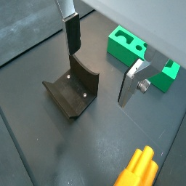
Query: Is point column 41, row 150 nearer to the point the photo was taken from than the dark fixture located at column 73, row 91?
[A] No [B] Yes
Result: B
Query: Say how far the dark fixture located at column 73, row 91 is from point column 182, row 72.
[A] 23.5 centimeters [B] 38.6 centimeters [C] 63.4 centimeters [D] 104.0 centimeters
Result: B
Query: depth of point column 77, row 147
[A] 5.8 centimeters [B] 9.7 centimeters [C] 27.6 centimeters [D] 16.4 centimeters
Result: C
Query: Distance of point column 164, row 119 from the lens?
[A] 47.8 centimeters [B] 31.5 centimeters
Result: B
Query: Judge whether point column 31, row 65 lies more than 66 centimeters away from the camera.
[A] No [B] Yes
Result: A
